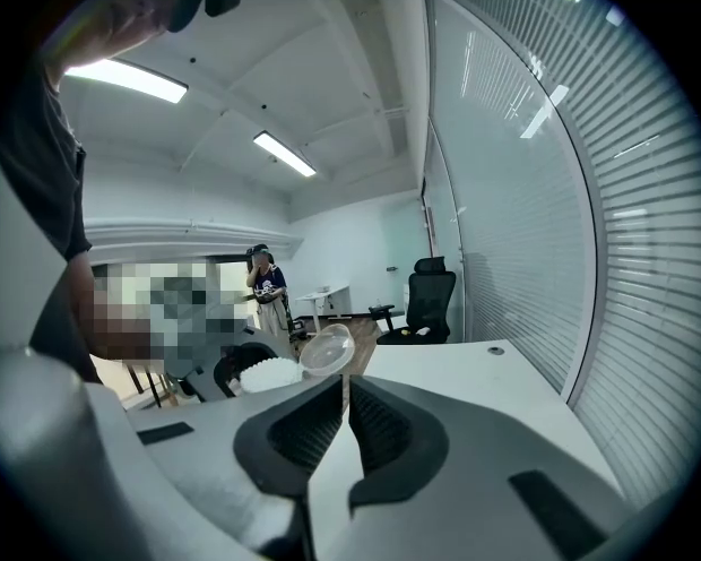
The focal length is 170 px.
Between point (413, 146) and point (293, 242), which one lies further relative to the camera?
point (293, 242)

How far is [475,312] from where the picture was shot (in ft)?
3.21

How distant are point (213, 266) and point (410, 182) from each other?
3.90m

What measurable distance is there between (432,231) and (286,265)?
3233 millimetres

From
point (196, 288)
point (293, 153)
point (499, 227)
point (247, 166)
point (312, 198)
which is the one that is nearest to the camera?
point (196, 288)

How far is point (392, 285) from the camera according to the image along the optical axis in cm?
331.7

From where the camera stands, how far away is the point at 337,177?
3457mm

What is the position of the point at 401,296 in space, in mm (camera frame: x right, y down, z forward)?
(1012, 319, 3283)

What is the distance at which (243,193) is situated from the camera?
2765mm

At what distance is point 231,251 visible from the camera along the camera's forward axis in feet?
9.04

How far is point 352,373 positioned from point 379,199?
3066 mm

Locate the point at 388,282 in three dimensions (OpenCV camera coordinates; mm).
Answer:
(748, 32, 3341)

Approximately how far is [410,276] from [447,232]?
1.874 feet

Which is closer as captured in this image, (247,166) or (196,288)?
(196,288)

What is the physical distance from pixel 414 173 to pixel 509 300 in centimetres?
325.2

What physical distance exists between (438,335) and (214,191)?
3.64 meters

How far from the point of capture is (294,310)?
410.3 centimetres

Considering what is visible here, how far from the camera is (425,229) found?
298.5cm

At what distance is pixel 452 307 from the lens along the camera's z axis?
155.4 cm

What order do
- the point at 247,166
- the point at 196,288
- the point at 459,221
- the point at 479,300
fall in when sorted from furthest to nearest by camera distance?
the point at 247,166 → the point at 459,221 → the point at 479,300 → the point at 196,288

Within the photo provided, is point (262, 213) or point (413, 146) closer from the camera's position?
point (413, 146)

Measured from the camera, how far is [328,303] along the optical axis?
3855 mm

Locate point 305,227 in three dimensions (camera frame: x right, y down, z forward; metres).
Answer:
(-1.031, -1.225, 3.844)
